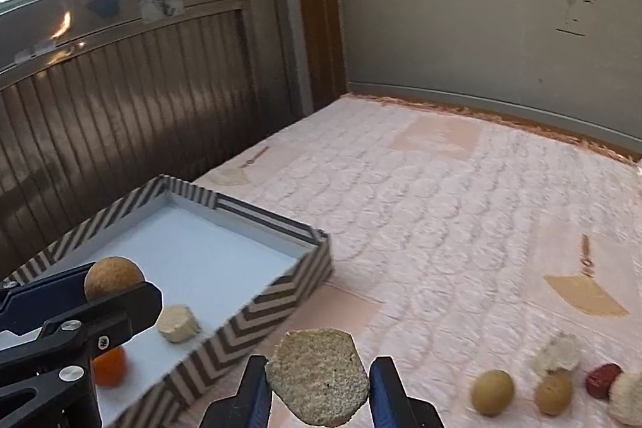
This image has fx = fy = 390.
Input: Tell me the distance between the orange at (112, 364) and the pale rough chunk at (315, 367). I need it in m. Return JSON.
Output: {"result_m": 0.17}
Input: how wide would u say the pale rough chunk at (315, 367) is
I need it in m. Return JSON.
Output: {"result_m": 0.03}
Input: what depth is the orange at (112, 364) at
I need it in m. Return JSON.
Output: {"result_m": 0.22}
